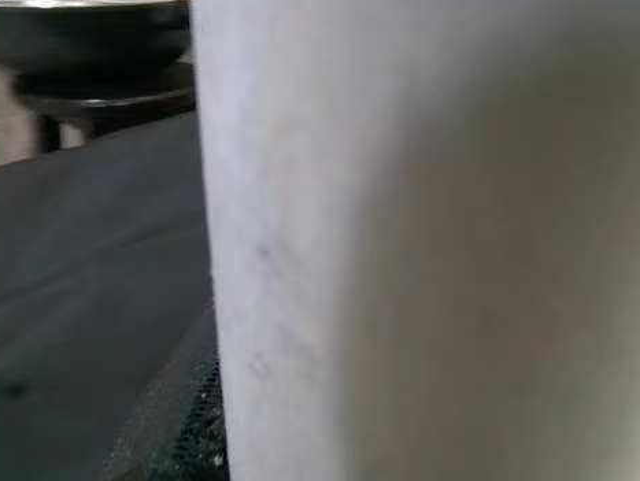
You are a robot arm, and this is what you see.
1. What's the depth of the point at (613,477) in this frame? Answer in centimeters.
6.2
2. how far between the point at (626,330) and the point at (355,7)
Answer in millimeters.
41
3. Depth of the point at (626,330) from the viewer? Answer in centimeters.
5.4
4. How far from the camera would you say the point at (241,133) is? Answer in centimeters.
5.6
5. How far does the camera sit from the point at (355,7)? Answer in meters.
0.048
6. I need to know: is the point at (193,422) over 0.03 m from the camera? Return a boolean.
true
